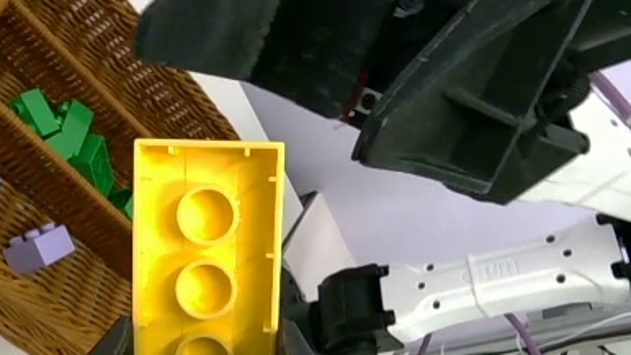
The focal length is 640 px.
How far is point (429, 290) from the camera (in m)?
0.56
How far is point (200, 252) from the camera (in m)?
0.14
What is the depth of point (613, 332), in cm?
82.7
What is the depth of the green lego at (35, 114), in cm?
42.7
